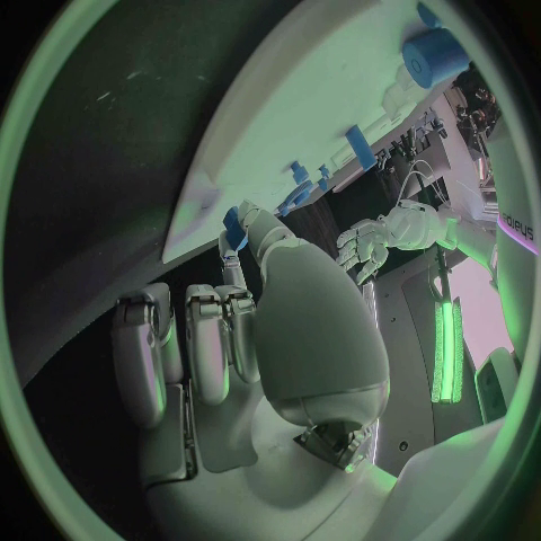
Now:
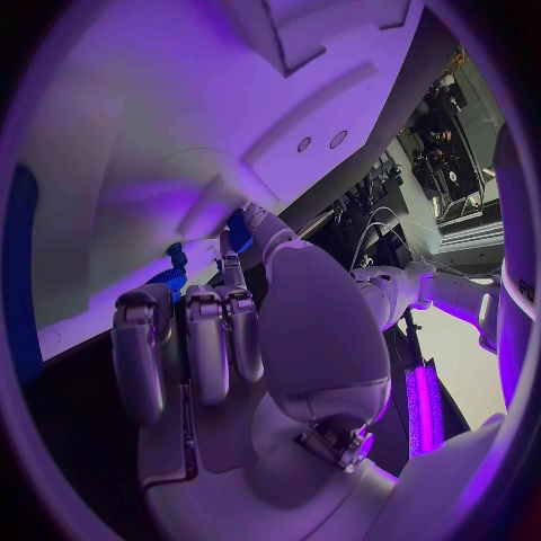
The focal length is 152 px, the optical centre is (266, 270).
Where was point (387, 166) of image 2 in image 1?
[429, 118]
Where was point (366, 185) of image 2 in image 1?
[409, 136]
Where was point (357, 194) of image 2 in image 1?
[401, 143]
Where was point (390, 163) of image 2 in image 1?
[433, 117]
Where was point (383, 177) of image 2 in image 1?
[427, 128]
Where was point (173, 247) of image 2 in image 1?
[322, 165]
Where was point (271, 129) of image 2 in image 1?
[374, 121]
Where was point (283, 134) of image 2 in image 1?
[378, 124]
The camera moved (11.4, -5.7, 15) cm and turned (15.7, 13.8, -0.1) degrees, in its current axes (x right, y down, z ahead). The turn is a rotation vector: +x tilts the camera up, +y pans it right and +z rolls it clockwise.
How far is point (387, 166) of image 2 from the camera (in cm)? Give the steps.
In image 1: (429, 118)
Lens distortion: too large to triangulate
Depth ≈ 93.5 cm
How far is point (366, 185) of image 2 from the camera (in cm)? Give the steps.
In image 1: (409, 136)
Lens distortion: too large to triangulate
Depth ≈ 57.9 cm
